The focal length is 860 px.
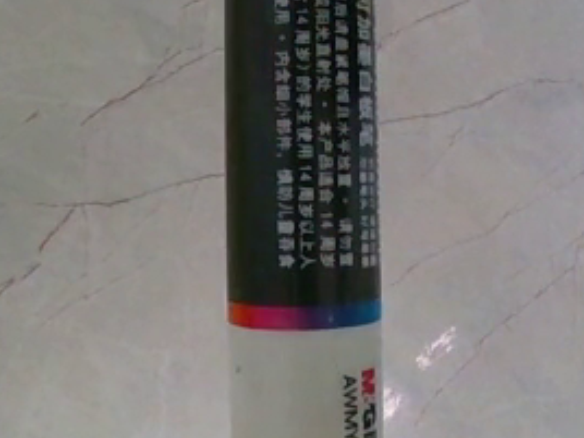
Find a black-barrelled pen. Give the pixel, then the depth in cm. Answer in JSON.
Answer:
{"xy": [301, 83], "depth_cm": 8.1}

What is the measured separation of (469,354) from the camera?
182mm

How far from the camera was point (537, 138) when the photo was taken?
0.18 m

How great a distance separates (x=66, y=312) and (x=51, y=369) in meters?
0.01

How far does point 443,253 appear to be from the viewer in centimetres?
17.9

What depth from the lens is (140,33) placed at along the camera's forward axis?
156 millimetres

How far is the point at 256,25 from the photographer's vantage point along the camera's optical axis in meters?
0.08

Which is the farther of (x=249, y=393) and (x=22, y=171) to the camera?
(x=22, y=171)

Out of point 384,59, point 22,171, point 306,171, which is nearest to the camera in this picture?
point 306,171

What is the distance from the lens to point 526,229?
18.5 centimetres

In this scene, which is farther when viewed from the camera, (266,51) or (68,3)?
(68,3)

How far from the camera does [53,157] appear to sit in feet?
0.50

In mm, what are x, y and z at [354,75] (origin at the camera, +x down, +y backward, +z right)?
(-14, -83, 6)

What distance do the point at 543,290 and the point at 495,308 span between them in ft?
0.04

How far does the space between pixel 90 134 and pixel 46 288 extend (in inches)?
1.13

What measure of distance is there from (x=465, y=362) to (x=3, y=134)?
10.4 cm

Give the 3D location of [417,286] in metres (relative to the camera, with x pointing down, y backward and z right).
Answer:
(0.014, -0.177, 0.026)

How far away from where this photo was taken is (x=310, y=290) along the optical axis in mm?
81
